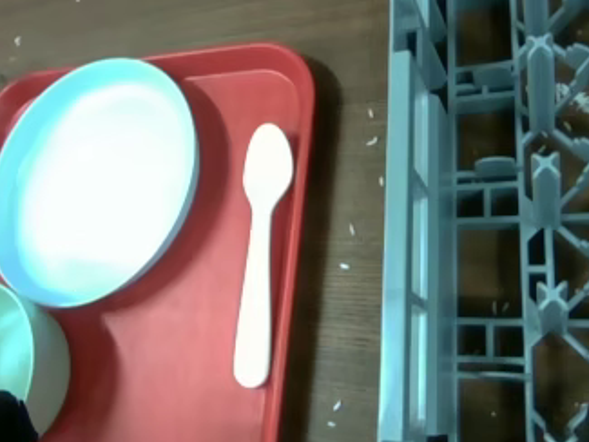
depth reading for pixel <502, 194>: 305 millimetres
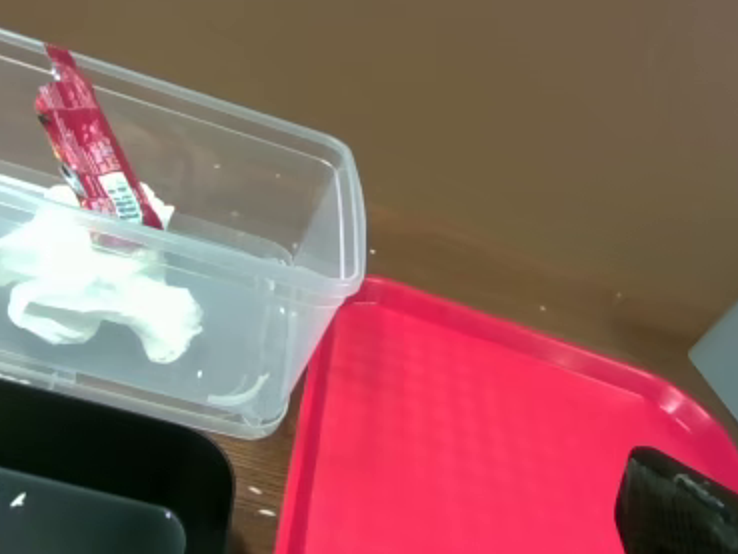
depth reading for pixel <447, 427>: 395 millimetres
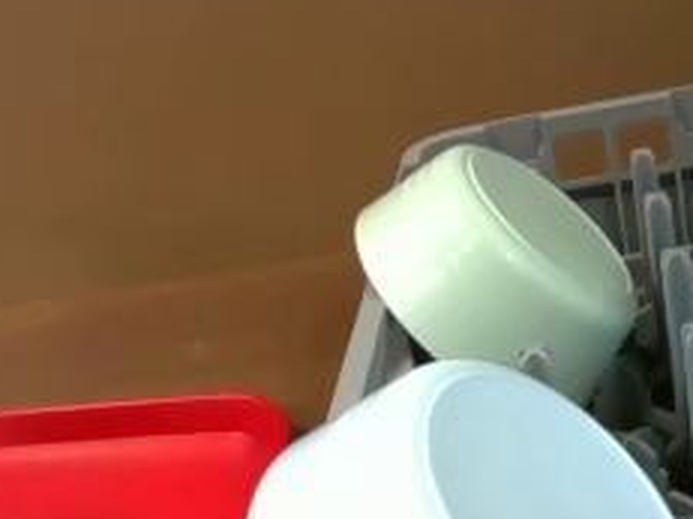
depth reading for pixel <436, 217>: 344 millimetres
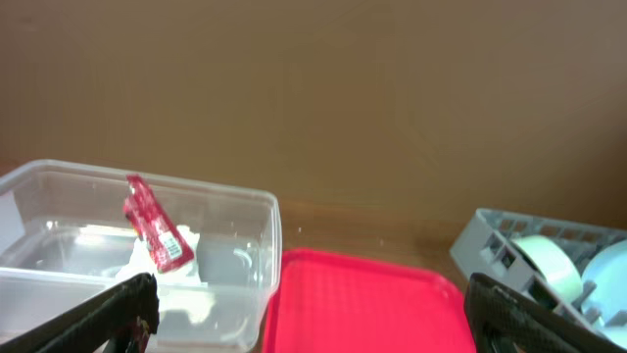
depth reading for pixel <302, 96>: 560 millimetres
